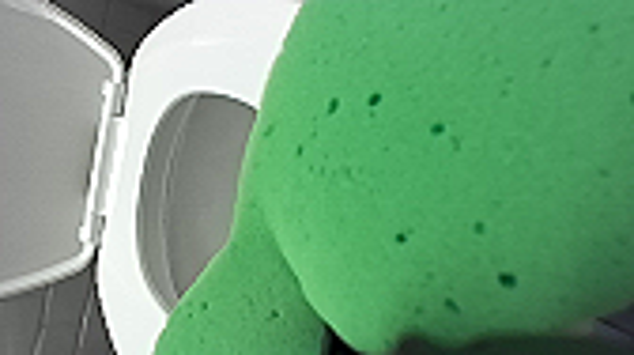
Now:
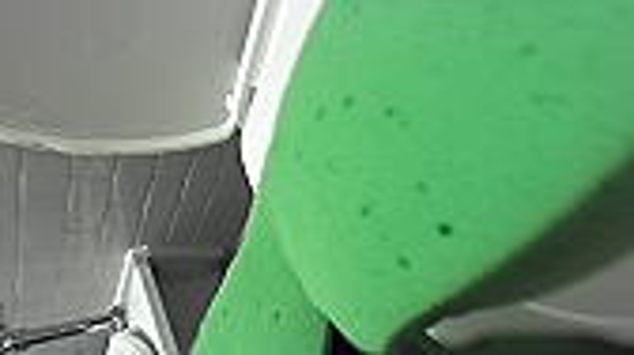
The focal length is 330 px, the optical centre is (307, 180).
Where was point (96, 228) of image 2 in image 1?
out of view
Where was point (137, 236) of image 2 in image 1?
out of view
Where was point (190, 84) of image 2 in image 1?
[34, 220]
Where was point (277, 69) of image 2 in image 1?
[117, 194]
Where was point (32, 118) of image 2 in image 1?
out of view
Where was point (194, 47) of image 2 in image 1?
[36, 186]
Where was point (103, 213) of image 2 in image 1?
out of view
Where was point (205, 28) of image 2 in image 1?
[46, 168]
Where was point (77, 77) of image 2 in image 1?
out of view
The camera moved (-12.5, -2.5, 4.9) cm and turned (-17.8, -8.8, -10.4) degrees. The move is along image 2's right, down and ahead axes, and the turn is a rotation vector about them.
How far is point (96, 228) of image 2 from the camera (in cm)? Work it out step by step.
Match in image 1: out of view, so can't triangulate
Depth by eye ≈ 77.5 cm
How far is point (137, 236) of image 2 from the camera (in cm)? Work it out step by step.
Match in image 1: out of view, so can't triangulate
Depth by eye ≈ 85.3 cm
